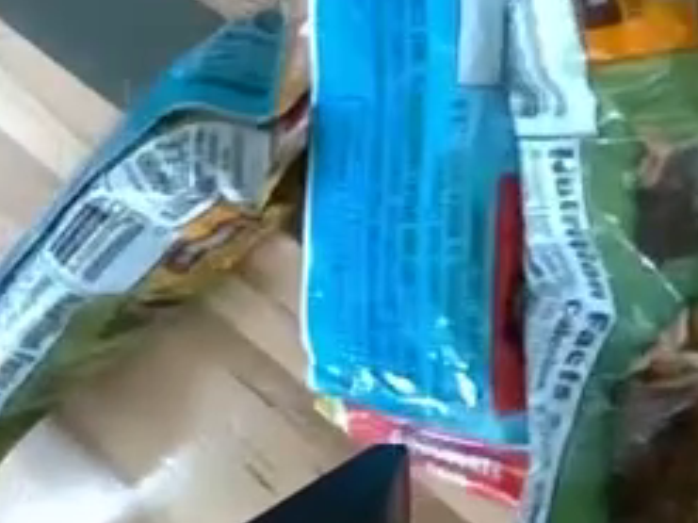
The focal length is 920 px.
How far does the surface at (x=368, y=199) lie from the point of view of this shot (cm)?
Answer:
11.7
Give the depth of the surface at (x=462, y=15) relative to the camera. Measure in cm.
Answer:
10.4
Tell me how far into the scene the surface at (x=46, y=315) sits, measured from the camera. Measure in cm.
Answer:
15.9
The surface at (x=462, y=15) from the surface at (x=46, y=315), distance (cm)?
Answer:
8.8
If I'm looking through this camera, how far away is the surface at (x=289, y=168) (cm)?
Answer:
12.8
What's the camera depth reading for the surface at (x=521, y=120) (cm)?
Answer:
9.9
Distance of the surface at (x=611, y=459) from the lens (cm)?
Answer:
8.8
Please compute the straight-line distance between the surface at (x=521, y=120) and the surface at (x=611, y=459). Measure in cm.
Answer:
3.8
